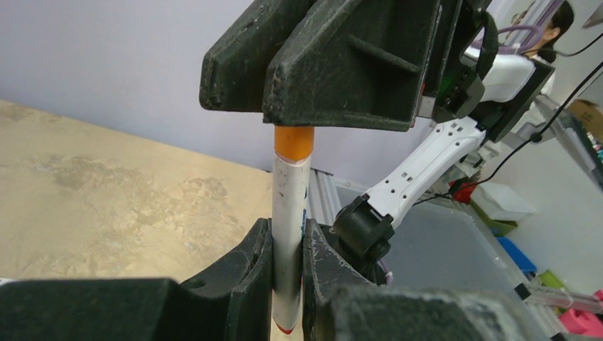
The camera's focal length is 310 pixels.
### What's the length of the vector from pixel (85, 198) to pixel (366, 172) in millimeters?
598 mm

### What's the length of the vector from pixel (387, 302) to pixel (530, 208) in millimeters?
3066 mm

### What's the length of the vector from pixel (281, 22) to pixel (224, 42) in millimeters?
20 mm

### I want to know how far pixel (85, 198) is from the camera. (in millimeters)
458 mm

### Estimate depth: pixel (281, 22). (in millimeters)
83 mm

### Which has more distance from the camera: pixel (530, 208) or pixel (224, 42)?
pixel (530, 208)

### Say which is more distant from the camera: pixel (387, 302) or pixel (544, 213).
pixel (544, 213)

### What is the depth value of pixel (366, 172) in millimeters?
797 mm

